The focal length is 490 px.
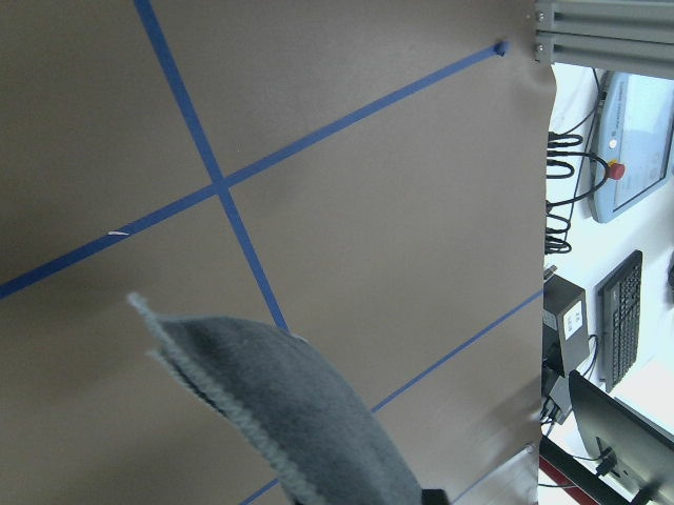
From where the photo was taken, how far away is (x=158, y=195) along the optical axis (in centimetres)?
39.0

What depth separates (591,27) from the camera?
470mm

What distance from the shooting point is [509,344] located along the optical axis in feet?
2.590

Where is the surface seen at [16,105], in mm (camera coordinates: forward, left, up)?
(316, 208, 97)

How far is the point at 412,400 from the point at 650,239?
795 mm

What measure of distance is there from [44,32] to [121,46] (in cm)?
4.6

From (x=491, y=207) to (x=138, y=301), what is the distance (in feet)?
1.404

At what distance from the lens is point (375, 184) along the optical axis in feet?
1.651

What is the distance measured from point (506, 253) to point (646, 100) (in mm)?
421

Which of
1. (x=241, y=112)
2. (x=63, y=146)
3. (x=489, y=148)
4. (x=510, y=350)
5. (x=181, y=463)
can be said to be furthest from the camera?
(x=510, y=350)

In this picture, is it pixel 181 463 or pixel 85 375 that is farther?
pixel 181 463

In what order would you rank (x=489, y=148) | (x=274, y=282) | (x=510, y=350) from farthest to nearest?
(x=510, y=350)
(x=489, y=148)
(x=274, y=282)

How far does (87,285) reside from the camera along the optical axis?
39.1 centimetres

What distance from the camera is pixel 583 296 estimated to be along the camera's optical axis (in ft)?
3.064

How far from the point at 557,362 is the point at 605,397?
17.8 centimetres

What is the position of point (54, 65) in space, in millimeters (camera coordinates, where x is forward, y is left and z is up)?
(318, 185, 124)

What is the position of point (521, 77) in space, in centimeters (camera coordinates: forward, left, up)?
(54.8, -20.6, 20.0)

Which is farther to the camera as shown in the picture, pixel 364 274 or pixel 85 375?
pixel 364 274

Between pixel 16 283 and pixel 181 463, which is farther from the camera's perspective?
pixel 181 463

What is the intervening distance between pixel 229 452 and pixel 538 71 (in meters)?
0.558

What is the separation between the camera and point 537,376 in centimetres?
89.8

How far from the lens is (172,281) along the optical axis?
1.404ft

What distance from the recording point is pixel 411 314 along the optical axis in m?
0.623
